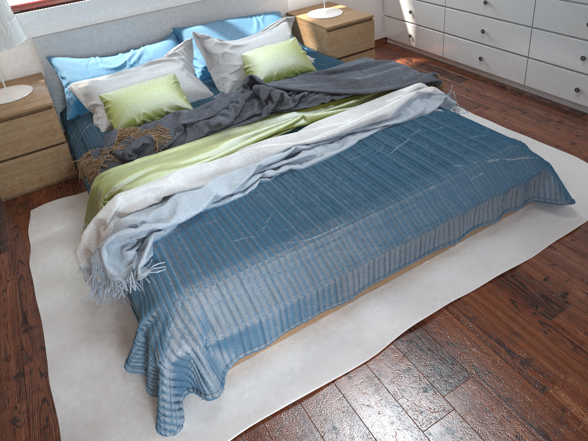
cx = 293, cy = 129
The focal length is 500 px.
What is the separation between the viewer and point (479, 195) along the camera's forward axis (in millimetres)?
2201

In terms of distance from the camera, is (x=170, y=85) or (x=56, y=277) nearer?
(x=56, y=277)

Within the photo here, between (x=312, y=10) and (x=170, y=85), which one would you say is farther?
(x=312, y=10)

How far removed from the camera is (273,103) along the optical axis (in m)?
2.71

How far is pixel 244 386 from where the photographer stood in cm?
172

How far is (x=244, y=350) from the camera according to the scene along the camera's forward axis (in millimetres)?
1766

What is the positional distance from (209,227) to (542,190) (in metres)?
1.56

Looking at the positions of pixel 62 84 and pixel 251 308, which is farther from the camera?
pixel 62 84

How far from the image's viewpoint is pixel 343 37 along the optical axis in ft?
12.1

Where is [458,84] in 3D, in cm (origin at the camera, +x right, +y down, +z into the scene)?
(124, -34, 377)

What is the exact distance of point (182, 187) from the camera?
222cm

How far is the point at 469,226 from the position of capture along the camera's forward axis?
220 centimetres

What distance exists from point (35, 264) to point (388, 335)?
5.47ft

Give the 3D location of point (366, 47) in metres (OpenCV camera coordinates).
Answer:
(0.55, -0.63, 3.84)

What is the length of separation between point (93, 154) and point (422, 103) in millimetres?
1788

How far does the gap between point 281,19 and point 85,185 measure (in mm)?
1760

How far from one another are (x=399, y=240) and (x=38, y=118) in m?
2.10

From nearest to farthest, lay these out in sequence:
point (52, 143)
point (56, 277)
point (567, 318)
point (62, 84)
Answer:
point (567, 318) → point (56, 277) → point (52, 143) → point (62, 84)

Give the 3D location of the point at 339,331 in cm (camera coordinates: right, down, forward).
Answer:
(17, 76, 190)

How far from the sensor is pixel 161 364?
1.61 m

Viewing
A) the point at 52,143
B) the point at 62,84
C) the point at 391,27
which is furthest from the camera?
the point at 391,27

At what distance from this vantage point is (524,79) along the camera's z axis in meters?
3.49

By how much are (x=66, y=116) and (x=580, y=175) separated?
2.98m
